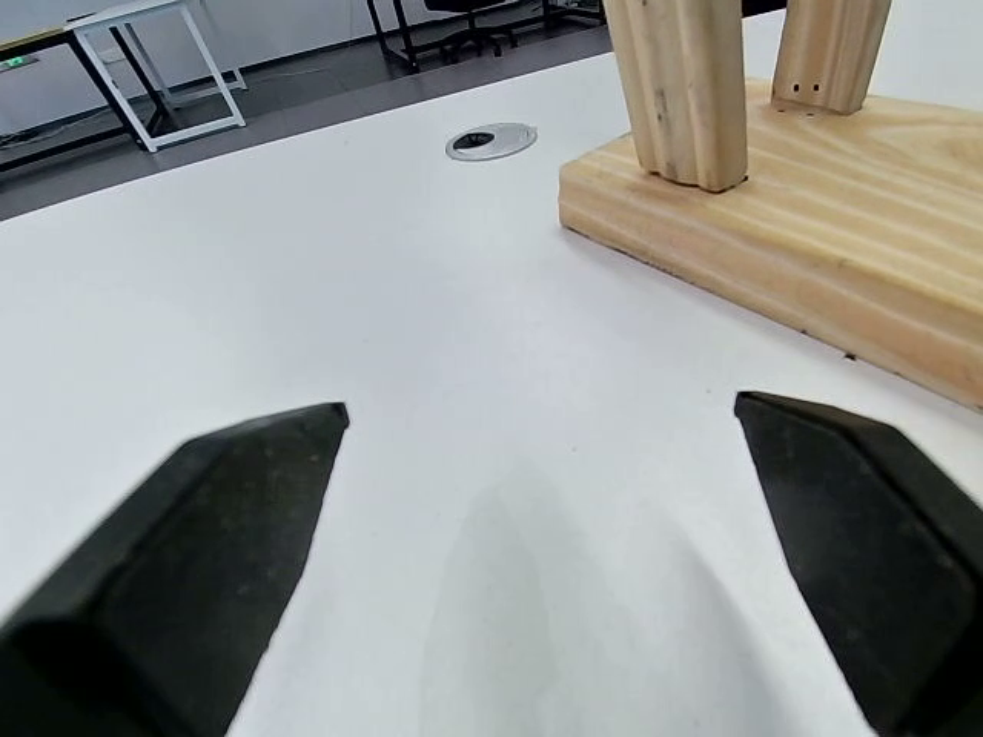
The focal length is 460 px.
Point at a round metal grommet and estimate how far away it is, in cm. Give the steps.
Pixel: (499, 138)
Edge pixels: (445, 150), (536, 134)
Size in the image = √((536 − 445)² + (150 − 134)²) = 92 px
Real size ≈ 6.5 cm
Depth = focal length × real size / size in the image = 460 × 6.5 / 92 = 32.5 cm
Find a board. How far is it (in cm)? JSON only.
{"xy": [848, 238], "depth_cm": 14.9}
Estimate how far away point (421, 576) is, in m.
0.124
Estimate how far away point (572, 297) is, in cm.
20.3
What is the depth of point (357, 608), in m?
0.121
